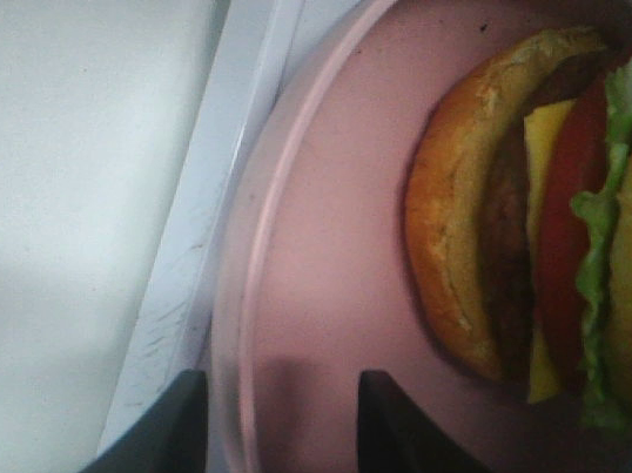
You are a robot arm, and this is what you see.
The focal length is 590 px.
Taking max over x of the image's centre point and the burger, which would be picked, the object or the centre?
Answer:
the object
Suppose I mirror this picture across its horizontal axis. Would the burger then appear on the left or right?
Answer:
right
